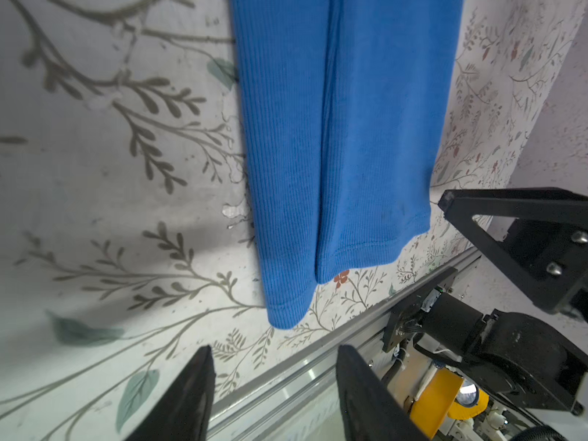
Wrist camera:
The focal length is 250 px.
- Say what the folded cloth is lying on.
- The folded cloth is lying on a surface with a leafy floral pattern.
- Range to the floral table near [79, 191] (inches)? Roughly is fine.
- Approximately 3 in.
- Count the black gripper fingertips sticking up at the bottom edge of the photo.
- Two fingertips.
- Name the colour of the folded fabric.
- The folded fabric is blue.
